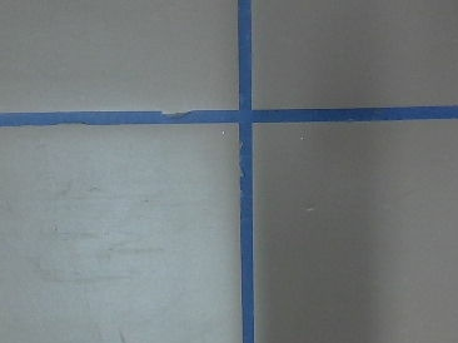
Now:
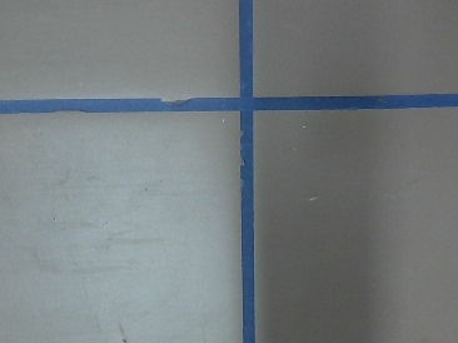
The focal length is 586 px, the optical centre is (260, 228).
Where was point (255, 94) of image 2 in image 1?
[254, 107]
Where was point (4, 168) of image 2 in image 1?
[7, 179]
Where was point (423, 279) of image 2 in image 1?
[420, 288]
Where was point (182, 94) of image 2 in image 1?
[182, 107]
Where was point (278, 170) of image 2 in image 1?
[277, 181]
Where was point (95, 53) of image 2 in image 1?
[97, 66]
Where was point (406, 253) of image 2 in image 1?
[403, 262]
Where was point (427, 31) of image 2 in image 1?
[422, 45]
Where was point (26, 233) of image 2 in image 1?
[29, 243]
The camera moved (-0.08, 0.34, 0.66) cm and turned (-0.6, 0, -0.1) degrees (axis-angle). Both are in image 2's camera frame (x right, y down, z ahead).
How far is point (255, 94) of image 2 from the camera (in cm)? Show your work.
Match in image 1: (254, 107)
Lens distortion: small
With the camera's turn undone = (254, 107) rotated by (0.6, 0, 0.1) degrees = (254, 101)
Disparity in y = 101 - 94 = 7 px, too small to triangulate
Estimated depth ~ 43.5 cm
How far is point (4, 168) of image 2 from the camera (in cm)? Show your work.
Match in image 1: (7, 179)
Lens distortion: small
With the camera's turn undone = (7, 179) rotated by (0.6, 0, 0.1) degrees = (7, 172)
Disparity in y = 172 - 168 = 4 px, too small to triangulate
Estimated depth ~ 44.3 cm
